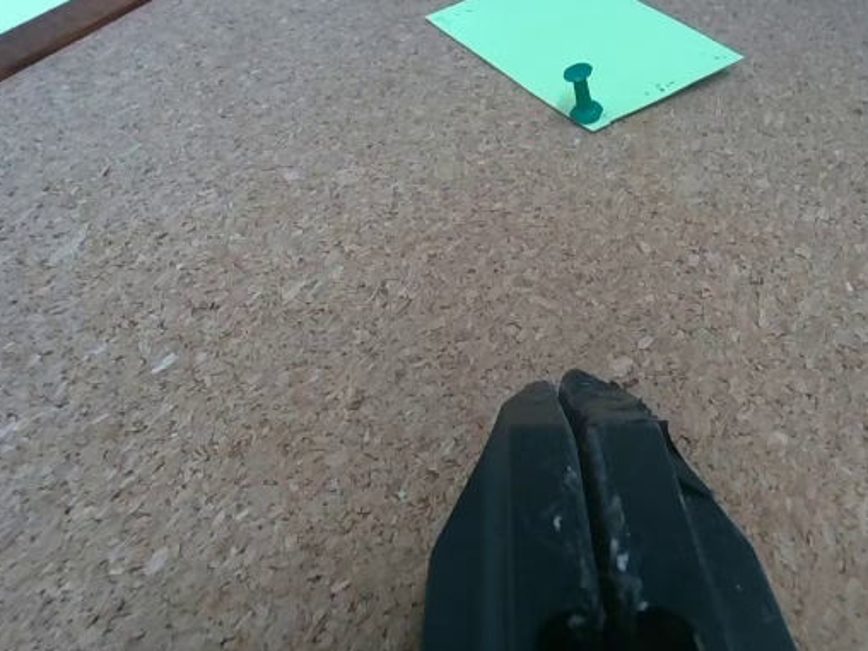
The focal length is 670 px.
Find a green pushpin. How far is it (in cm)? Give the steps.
Location: (581, 93)
Endpoints: (579, 63), (587, 124)
Size in the image = √((587 - 579)² + (124 - 63)²) = 62 px
Real size ≈ 1.5 cm
Distance from the camera = focal length · real size / size in the image = 670 · 1.5 / 62 = 16.2 cm
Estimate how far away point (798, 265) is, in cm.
12.8
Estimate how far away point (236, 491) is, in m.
0.098
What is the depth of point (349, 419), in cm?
10.6
